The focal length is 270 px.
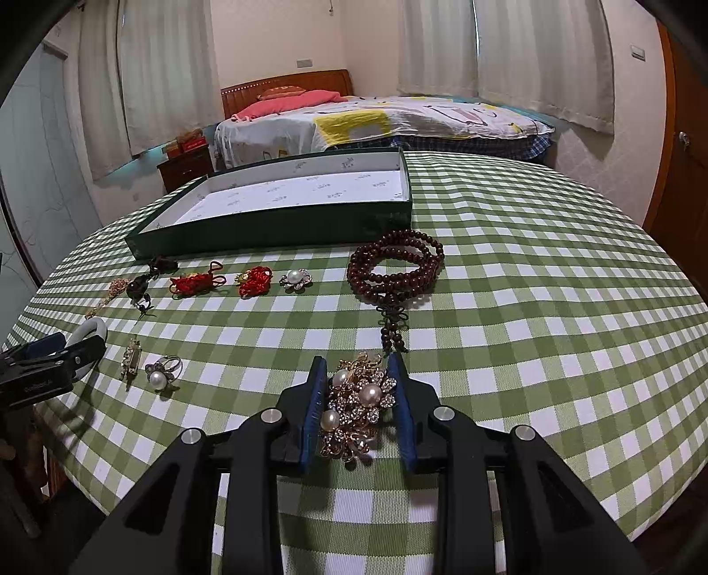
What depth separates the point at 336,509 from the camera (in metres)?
0.081

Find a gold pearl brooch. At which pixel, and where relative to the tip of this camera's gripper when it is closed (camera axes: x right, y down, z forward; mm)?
[356, 409], offset (-2, 8, -27)

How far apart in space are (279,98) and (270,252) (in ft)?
7.484

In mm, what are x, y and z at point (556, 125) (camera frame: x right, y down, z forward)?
(1157, -997, 1019)

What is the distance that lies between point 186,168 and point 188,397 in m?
2.309

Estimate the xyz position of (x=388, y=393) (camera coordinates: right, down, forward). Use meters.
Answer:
(0.012, 0.039, 0.104)

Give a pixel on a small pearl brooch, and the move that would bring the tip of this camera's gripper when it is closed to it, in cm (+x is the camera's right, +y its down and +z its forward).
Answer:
(295,280), offset (-4.4, -4.8, 5.4)

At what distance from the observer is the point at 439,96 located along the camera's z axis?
1526mm

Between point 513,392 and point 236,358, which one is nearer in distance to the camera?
point 513,392

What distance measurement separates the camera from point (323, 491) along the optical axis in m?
0.087

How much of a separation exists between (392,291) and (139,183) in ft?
9.065

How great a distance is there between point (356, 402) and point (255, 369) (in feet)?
0.210

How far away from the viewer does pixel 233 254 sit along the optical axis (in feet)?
0.750

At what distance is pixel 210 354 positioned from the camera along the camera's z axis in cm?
14.4

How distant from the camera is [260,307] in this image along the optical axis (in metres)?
0.173

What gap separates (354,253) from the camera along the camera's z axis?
0.189m

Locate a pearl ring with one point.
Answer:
(162, 369)

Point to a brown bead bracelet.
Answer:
(396, 268)

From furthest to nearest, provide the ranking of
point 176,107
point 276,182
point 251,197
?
point 176,107 → point 276,182 → point 251,197

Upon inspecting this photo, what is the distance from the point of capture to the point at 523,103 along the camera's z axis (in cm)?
106.0

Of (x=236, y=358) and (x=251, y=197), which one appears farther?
(x=251, y=197)
